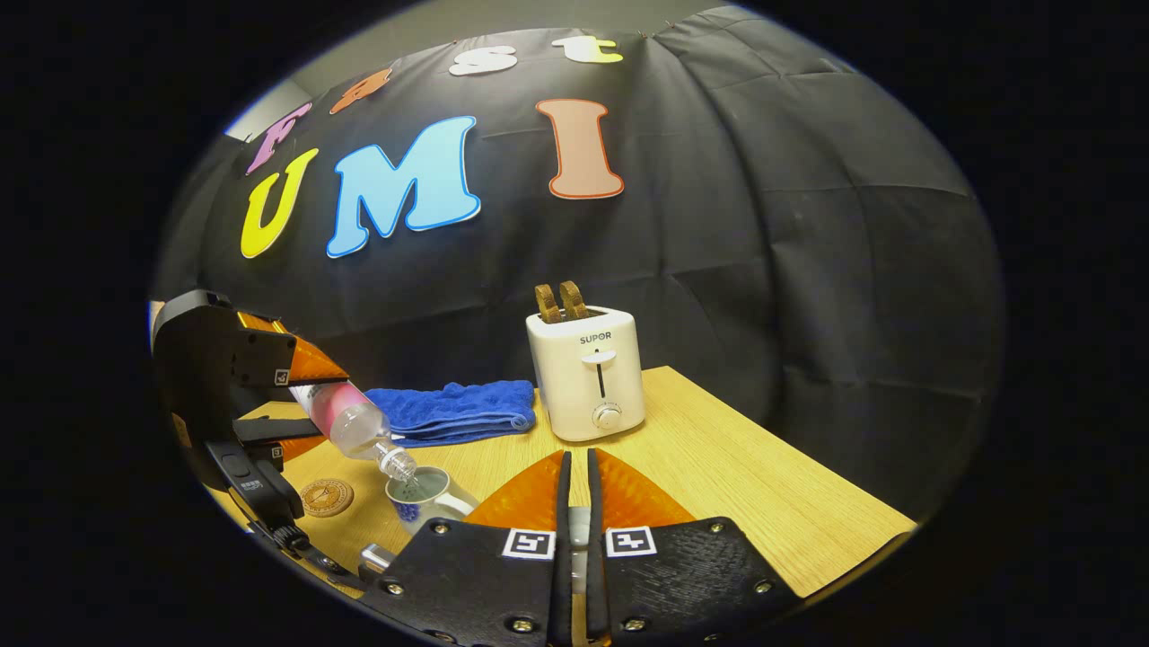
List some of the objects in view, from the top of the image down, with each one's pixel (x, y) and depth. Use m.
blue letter M: [434, 163]; 0.434 m
white toaster: [588, 369]; 0.312 m
blue towel: [456, 413]; 0.384 m
white mug: [449, 500]; 0.155 m

